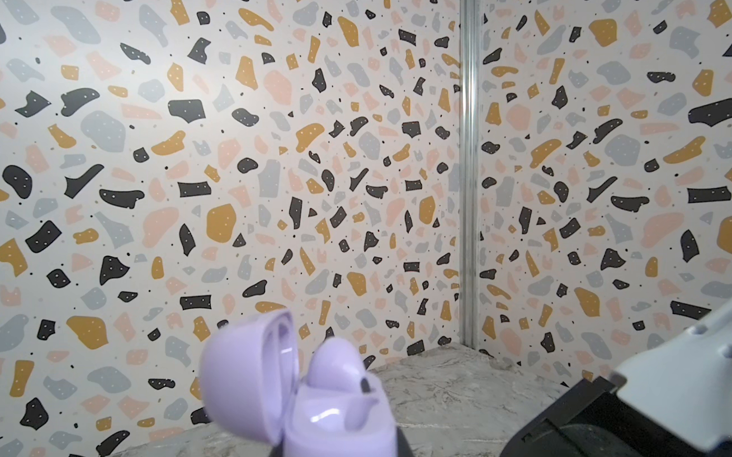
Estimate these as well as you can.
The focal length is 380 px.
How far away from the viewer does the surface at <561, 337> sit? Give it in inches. 33.4 in.
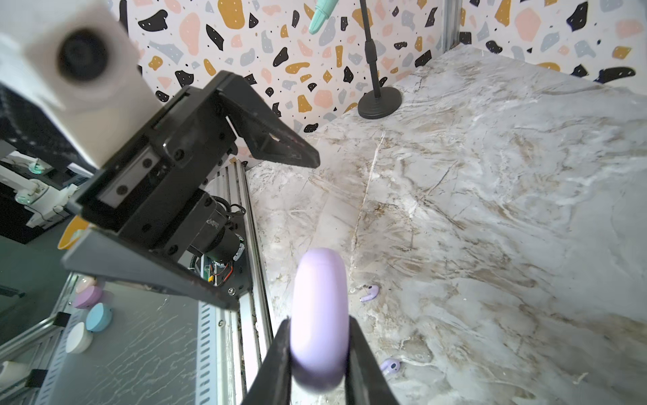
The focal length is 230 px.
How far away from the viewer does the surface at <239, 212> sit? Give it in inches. 21.7 in.
